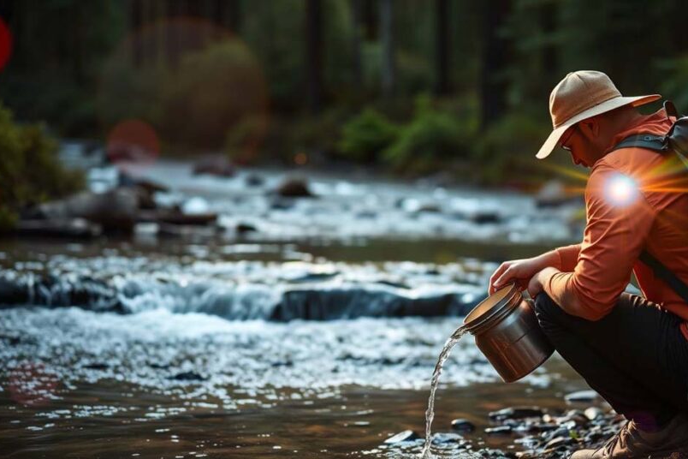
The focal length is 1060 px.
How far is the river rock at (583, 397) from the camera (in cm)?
681.6
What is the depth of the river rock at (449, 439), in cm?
557.0
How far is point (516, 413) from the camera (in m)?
6.211
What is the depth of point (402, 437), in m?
5.523
